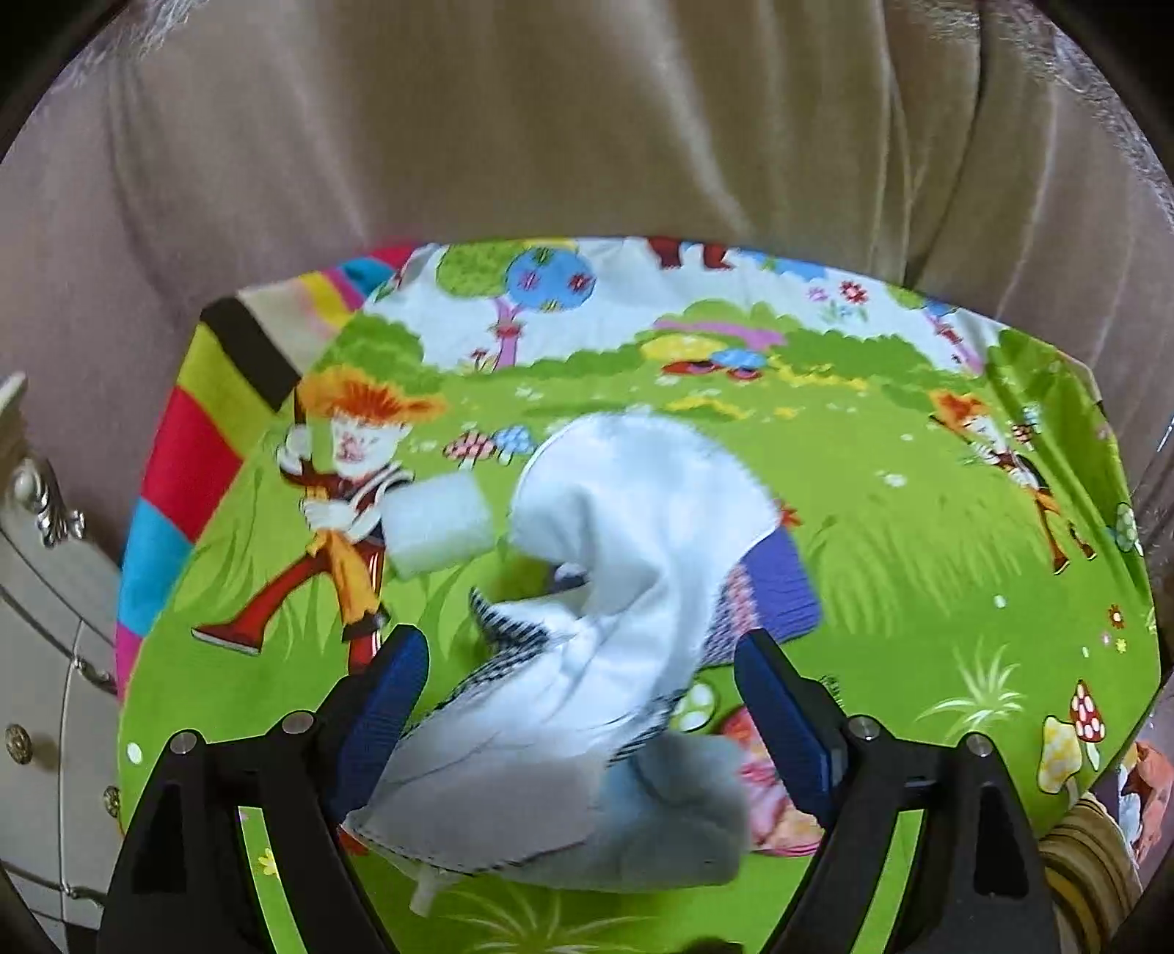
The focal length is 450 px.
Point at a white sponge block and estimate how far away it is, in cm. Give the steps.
Position in the image: (441, 525)
Edges: (425, 479), (447, 567)
Apparent size = √((447 − 425)² + (567 − 479)²) = 91 px
Real size ≈ 4.9 cm
Depth = focal length × real size / apparent size = 450 × 4.9 / 91 = 24.2 cm
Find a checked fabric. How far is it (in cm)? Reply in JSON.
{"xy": [507, 639], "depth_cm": 13.3}
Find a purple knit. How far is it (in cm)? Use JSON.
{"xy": [786, 580], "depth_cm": 20.2}
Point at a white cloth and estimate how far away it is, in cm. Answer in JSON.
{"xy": [646, 529], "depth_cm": 14.0}
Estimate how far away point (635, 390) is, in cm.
35.2
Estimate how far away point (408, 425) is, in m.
0.33
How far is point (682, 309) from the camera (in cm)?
46.8
